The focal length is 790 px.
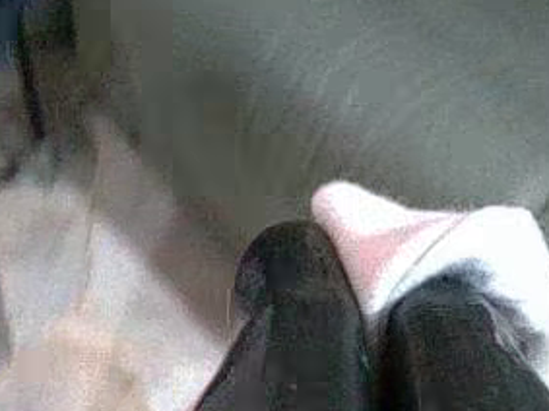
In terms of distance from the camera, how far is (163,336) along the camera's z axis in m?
1.00

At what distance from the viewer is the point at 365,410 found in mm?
66

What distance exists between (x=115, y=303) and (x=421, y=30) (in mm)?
513

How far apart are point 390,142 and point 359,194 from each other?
0.65 metres

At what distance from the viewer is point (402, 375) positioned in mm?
69

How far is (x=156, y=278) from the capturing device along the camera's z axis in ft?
3.48

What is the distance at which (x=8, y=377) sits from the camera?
0.92 metres

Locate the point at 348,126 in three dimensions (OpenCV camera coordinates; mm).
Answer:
(71, -76, 761)

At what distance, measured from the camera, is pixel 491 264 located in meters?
0.09

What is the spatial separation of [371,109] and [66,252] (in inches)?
19.71

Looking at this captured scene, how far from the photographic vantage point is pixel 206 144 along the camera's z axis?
36.46 inches

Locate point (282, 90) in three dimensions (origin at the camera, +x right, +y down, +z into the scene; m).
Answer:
(0.008, -0.116, 0.797)

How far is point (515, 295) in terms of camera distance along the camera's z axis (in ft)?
0.29

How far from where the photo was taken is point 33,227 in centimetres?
106.9

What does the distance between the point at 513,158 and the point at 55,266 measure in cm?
60.8

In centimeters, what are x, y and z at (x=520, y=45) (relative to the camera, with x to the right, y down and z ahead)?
(28.2, -18.3, 89.3)
